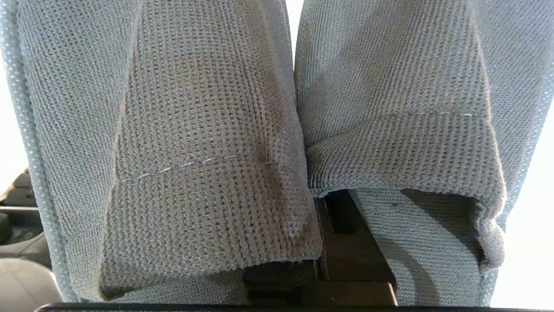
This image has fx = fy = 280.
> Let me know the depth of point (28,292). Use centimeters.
Maybe 25.0 centimeters.
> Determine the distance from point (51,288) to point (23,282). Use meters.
That's roughly 0.024 meters.
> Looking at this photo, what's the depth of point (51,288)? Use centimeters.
I'd estimate 24.5 centimeters.
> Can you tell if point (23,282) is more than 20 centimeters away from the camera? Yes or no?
Yes
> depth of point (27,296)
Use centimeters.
25.2 centimeters.
